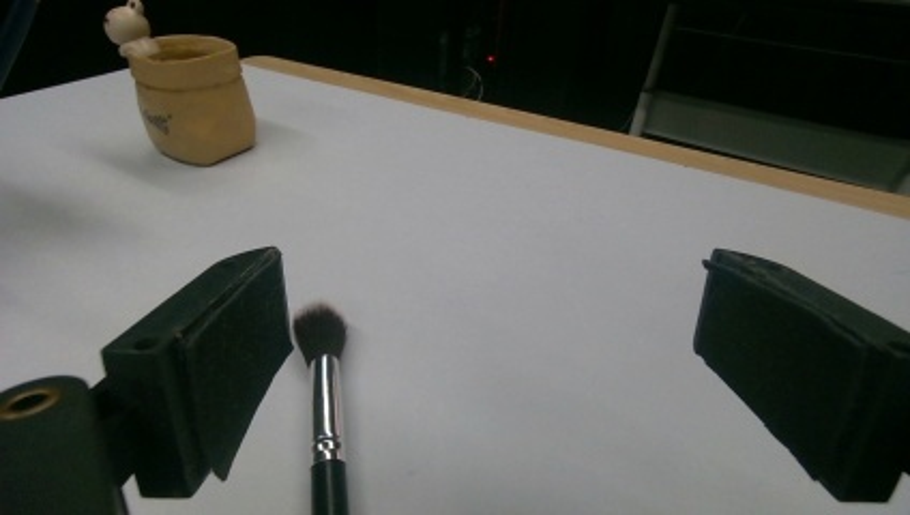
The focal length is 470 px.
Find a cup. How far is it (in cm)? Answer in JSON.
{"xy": [192, 86], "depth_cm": 31.9}
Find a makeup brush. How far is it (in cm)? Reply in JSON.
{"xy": [320, 331], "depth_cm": 19.9}
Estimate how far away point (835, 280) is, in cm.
26.5
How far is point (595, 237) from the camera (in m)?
0.29
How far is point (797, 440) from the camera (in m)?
0.07
